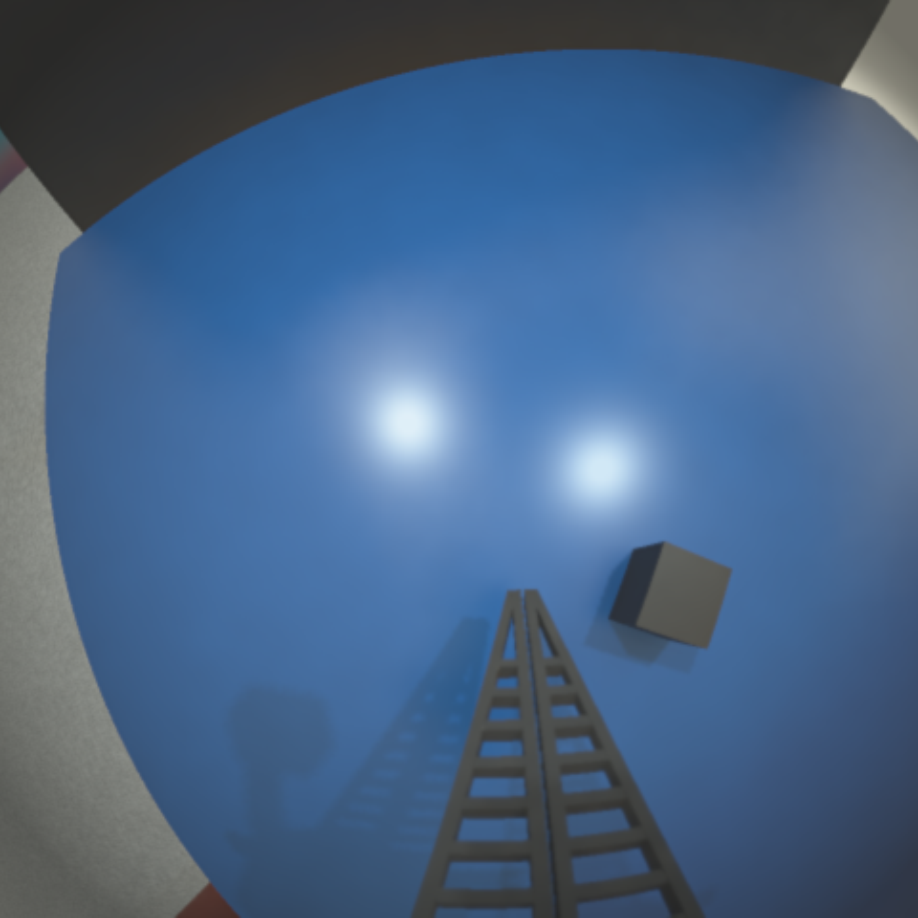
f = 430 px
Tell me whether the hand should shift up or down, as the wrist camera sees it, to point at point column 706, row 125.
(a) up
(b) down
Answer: a
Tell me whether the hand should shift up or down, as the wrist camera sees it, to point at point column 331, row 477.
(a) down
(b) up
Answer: b
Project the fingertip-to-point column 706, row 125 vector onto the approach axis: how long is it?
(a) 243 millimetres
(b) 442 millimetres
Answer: a
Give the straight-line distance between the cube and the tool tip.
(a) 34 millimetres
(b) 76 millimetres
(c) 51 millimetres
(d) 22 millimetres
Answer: c
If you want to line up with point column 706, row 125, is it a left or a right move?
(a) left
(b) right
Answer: b
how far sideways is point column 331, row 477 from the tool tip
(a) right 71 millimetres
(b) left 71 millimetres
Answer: b
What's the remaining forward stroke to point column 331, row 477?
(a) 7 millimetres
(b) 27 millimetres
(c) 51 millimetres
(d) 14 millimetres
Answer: c
